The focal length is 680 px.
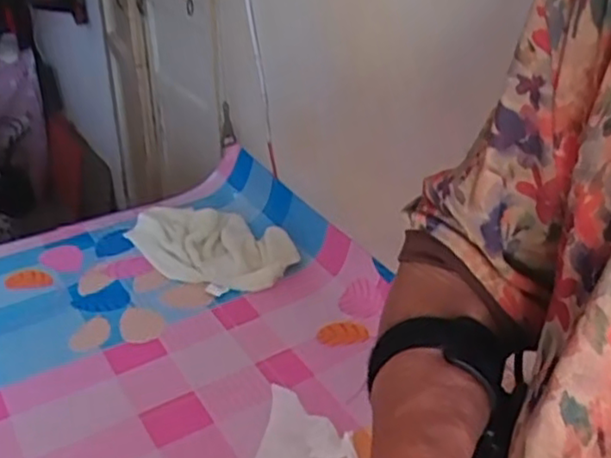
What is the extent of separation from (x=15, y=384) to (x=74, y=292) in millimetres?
178

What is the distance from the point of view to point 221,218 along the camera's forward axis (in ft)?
3.736

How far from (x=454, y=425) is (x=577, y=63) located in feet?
0.487

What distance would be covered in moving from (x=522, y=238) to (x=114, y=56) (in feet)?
4.659

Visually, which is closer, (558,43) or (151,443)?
(558,43)

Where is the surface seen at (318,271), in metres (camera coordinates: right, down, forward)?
(0.020, 0.065, 1.040)

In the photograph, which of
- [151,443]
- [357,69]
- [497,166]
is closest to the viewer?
[497,166]

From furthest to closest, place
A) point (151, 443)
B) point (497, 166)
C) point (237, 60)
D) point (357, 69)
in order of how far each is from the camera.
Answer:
1. point (237, 60)
2. point (357, 69)
3. point (151, 443)
4. point (497, 166)

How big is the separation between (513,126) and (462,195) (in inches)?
1.84

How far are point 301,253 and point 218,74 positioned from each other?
31.2 cm

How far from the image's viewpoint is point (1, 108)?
1.989 metres

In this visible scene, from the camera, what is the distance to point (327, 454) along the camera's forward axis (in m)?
0.772

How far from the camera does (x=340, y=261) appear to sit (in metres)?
1.013

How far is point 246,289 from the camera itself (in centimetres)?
102.1

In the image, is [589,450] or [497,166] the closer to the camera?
[589,450]

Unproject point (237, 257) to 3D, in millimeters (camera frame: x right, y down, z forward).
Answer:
(-105, 45, 1053)

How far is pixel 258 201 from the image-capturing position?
44.76 inches

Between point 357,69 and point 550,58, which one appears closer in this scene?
point 550,58

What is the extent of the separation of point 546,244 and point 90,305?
82.8 centimetres

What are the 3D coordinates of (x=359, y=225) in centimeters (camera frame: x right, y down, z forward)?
(8.0, -0.6, 99.8)

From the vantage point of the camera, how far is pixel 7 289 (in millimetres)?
1027

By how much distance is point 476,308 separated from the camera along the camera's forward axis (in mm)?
332

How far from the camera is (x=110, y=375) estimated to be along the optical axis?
0.898 m
